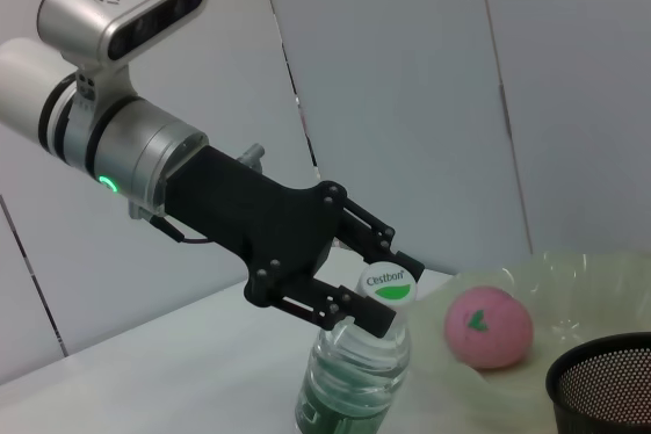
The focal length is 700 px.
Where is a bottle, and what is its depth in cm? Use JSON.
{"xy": [355, 373], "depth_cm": 42.6}
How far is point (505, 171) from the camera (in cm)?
64.5
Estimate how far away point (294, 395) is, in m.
0.62
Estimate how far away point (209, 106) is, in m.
0.89
